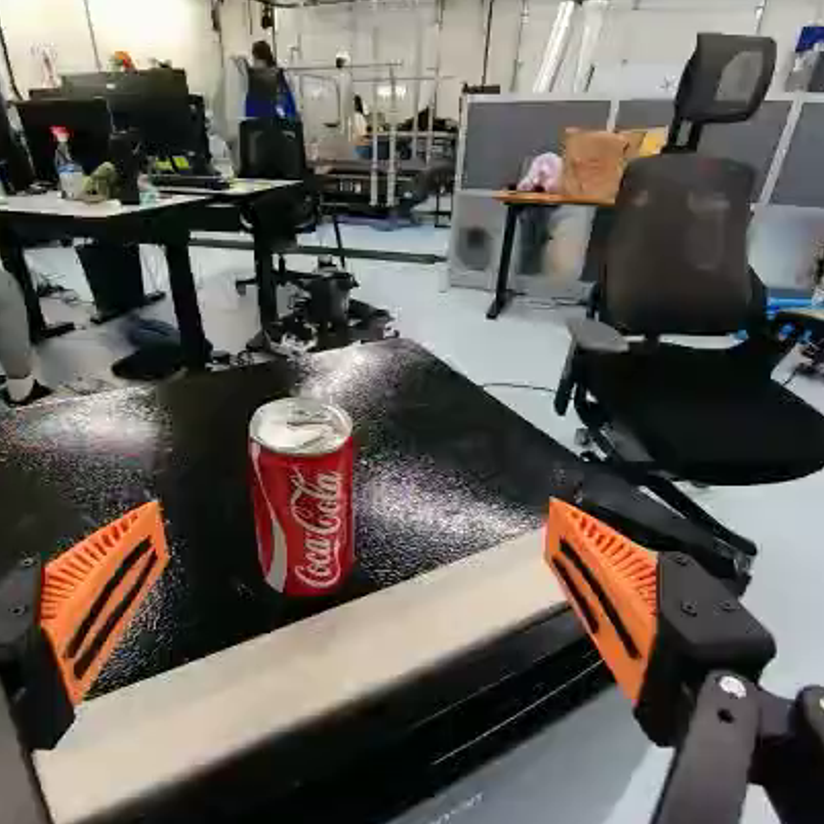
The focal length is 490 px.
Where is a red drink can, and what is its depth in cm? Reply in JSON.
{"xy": [304, 499], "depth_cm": 25.5}
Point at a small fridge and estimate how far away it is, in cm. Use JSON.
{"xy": [91, 480], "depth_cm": 37.4}
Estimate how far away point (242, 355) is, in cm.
253.4
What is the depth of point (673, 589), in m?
0.121
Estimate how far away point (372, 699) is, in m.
0.236
